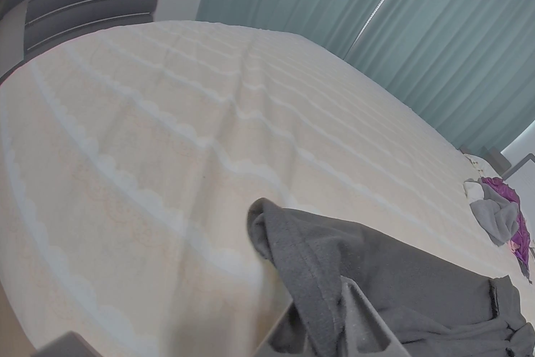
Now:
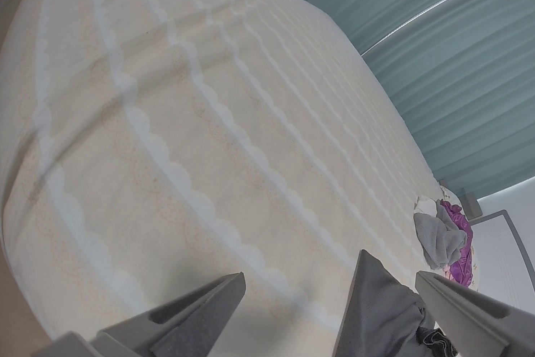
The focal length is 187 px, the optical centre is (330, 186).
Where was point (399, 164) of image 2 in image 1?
[437, 162]
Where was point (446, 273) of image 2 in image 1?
[511, 245]
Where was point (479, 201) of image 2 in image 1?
[503, 153]
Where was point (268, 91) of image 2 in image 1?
[343, 170]
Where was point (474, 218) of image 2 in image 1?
[505, 172]
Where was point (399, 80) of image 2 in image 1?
[388, 70]
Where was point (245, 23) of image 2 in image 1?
[270, 97]
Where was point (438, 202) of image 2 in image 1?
[481, 181]
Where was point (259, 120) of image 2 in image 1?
[361, 210]
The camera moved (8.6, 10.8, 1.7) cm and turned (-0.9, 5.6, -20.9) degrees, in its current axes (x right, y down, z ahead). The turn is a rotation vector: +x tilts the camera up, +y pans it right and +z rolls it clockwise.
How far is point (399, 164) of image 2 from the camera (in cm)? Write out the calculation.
Same point in image 1: (437, 162)
Lens distortion: too large to triangulate
Estimated depth ≈ 60.0 cm
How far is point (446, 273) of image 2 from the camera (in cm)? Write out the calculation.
Same point in image 1: (511, 245)
Lens distortion: too large to triangulate
Estimated depth ≈ 58.8 cm
